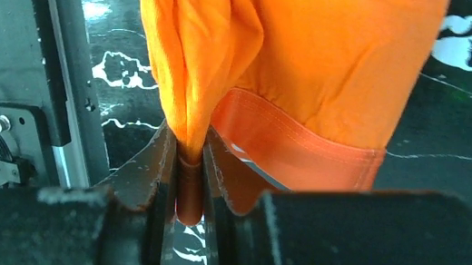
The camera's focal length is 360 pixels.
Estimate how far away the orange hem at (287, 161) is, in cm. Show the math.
True size ≈ 2.9 cm
Edge pixels: (279, 181), (303, 126)
Apparent size = √((303 - 279)² + (181 - 126)²) = 60 px
Depth = focal length × true size / apparent size = 360 × 2.9 / 60 = 17.4 cm
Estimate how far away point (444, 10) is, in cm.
14.2
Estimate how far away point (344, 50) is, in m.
0.16
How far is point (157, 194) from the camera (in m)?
0.08
